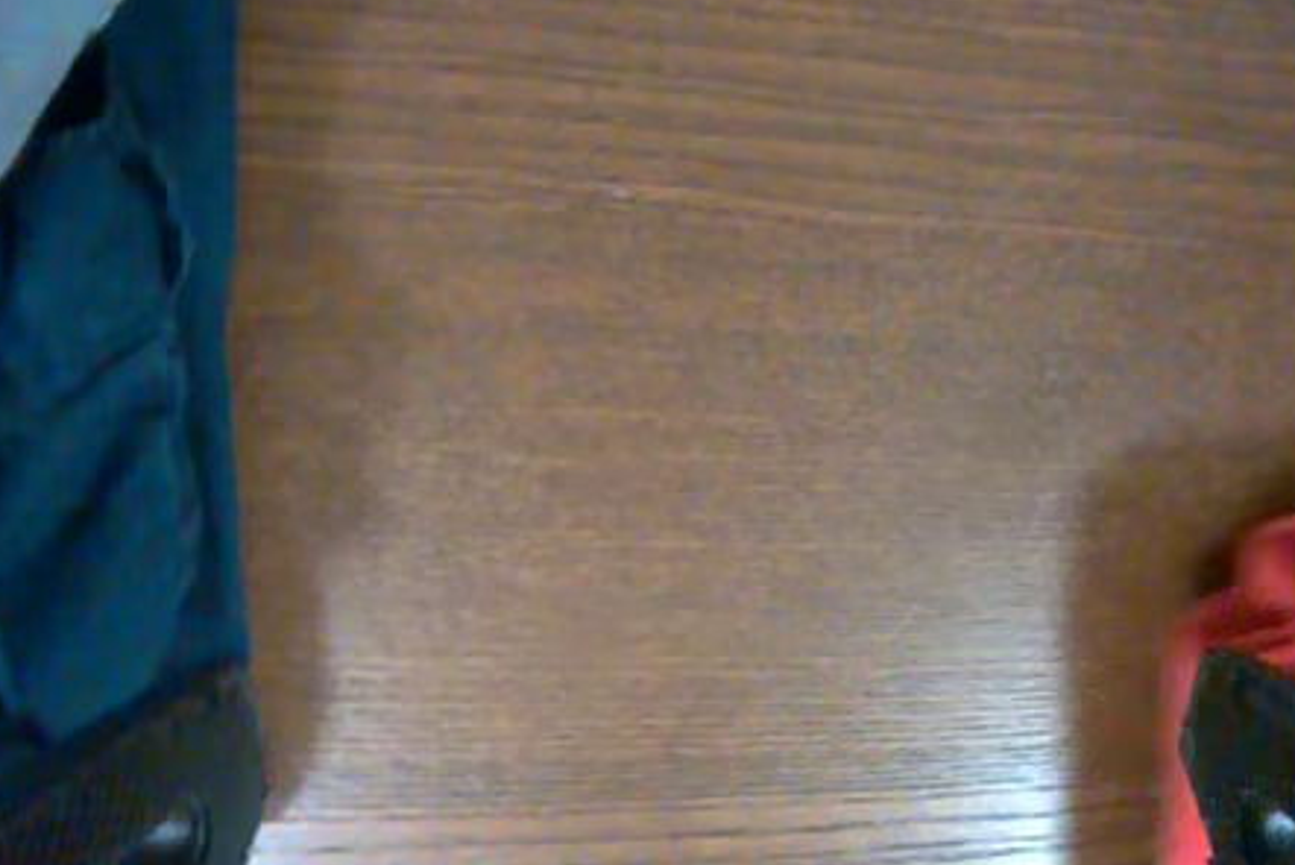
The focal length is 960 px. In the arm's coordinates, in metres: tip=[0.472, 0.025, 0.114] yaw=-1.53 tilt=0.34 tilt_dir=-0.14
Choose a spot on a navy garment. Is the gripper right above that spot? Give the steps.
Navy garment: pixel (16, 582)
Going straight down, the gripper lands at: (693, 452)
Error right in the image ~ -0.123 m
Error up in the image ~ -0.014 m
Image right, in the arm's axes = (cos(yaw), sin(yaw)) = (cos(-1.53), sin(-1.53)) = (0.041, -0.999)
Image up, in the arm's axes = (-sin(yaw), cos(yaw)) = (0.999, 0.041)
Move = error right * image right + error up * image up = -0.123 * (0.041, -0.999) + (-0.014) * (0.999, 0.041) = (-0.019, 0.122) m
Target = tip + move = (0.472, 0.025) + (-0.019, 0.122) = (0.453, 0.147) m
Length of the move = sqrt((-0.019)**2 + 0.122**2) = 0.123 m
Lined up (within 0.02 m)? 0.123 >= 0.02, so no
